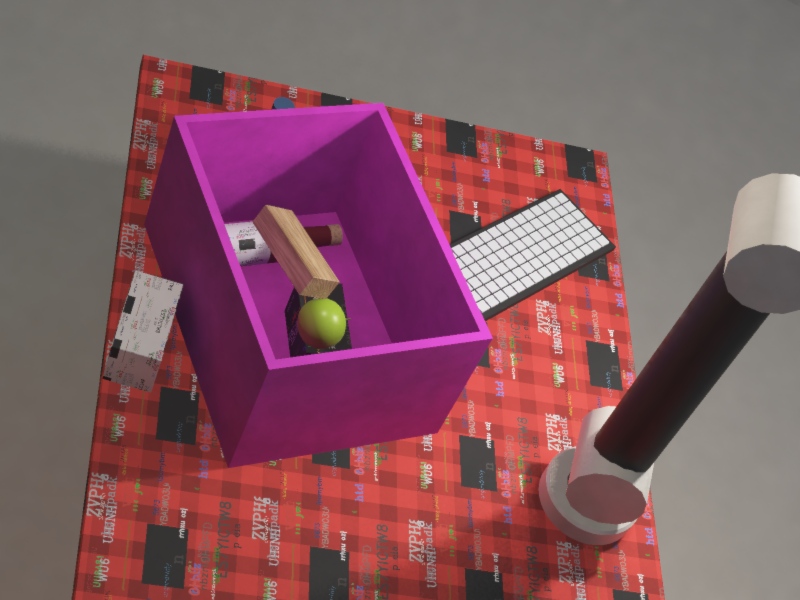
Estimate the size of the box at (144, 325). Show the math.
Actual span ≈ 14.7 cm
Opposite edges: (127, 385), (158, 277)
Apparent span = √((158 − 127)² + (385 − 277)²) = 112 px
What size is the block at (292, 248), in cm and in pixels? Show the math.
Actual span ≈ 14.7 cm
Opposite edges: (264, 206), (325, 297)
Apparent span = √((325 − 264)² + (297 − 206)²) = 110 px
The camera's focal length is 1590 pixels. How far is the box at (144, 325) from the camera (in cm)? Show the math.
Depth = focal length × actual span / apparent span = 1590 × 14.7 / 112 = 208.7 cm
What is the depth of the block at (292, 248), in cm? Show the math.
Depth = focal length × actual span / apparent span = 1590 × 14.7 / 110 = 212.5 cm
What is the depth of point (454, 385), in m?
2.044
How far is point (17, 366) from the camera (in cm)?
299.0
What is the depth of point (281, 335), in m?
2.159
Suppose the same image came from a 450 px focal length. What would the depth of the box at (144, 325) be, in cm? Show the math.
Depth = focal length × actual span / apparent span = 450 × 14.7 / 112 = 59.1 cm
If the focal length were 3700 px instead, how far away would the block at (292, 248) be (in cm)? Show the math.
Depth = focal length × actual span / apparent span = 3700 × 14.7 / 110 = 494.5 cm
